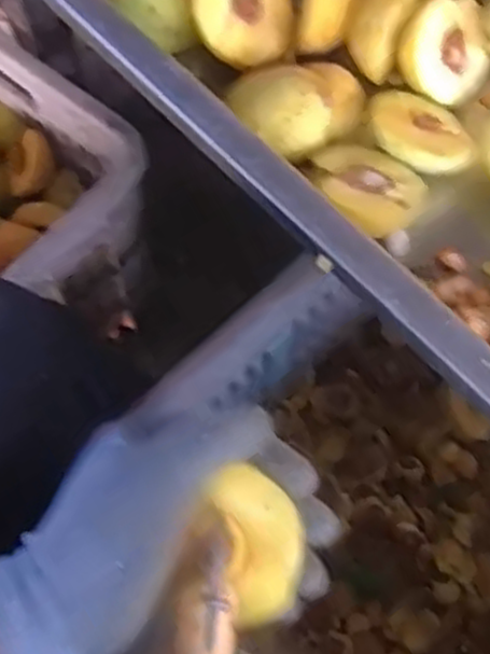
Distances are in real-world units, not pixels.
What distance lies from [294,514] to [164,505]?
5.3 cm

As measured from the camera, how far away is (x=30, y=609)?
0.294m

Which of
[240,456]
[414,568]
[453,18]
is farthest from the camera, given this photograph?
[414,568]

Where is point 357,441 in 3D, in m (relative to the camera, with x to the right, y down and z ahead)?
(0.102, 0.102, 0.737)

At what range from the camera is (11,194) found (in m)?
0.721

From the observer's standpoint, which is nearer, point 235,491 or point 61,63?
point 235,491

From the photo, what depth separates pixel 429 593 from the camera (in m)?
0.635

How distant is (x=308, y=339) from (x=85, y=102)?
0.849 feet

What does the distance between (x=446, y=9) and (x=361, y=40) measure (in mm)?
50

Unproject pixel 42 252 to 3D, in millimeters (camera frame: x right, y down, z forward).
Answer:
(-149, -56, 609)

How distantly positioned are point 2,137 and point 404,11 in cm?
42.4

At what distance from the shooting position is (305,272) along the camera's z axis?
569 mm

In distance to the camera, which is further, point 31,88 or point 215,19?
point 31,88

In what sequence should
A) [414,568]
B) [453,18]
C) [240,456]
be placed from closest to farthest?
1. [240,456]
2. [453,18]
3. [414,568]

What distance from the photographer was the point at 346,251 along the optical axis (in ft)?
1.253

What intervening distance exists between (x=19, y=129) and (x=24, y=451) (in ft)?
1.540

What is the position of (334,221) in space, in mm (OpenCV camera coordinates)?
(43, -51, 389)

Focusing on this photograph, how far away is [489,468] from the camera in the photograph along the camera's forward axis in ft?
2.424

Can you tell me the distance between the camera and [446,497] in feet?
2.392

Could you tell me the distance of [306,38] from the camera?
1.542 feet

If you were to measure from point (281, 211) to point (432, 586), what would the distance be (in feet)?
1.225

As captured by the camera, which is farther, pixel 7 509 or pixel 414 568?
pixel 414 568

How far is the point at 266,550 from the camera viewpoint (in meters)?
0.324
